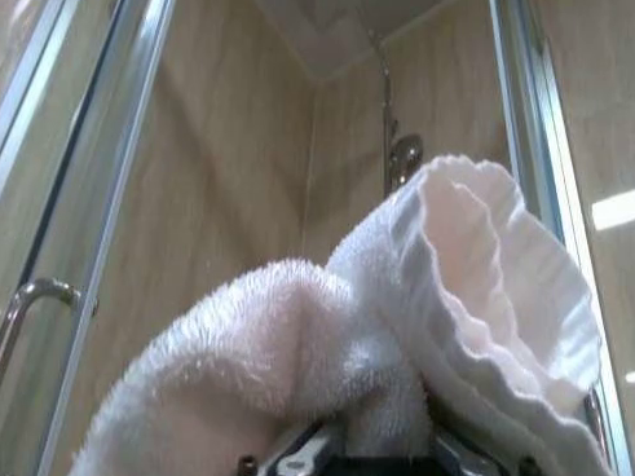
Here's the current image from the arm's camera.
Measured from the camera, pixel (392, 17) is 151 cm away.
The picture puts pixel (228, 201) at a depth of 125 cm.
From the lens, pixel (133, 128) is about 51 cm away.
